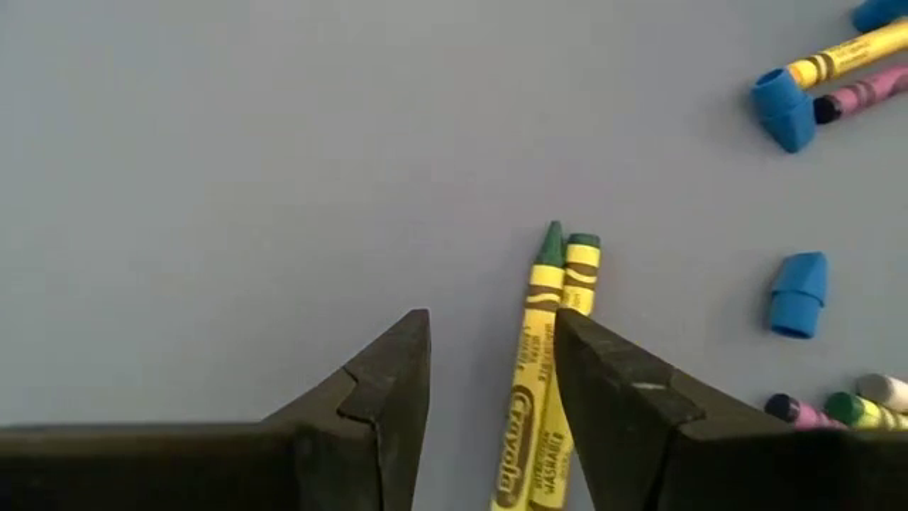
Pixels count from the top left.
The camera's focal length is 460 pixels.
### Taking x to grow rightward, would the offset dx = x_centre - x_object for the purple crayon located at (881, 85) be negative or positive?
Negative.

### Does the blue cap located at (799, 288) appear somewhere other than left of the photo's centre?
Yes.

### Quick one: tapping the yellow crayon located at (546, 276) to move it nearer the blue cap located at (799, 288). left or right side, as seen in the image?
Left.

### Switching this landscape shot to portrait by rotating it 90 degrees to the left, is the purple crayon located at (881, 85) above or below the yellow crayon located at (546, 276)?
Above.

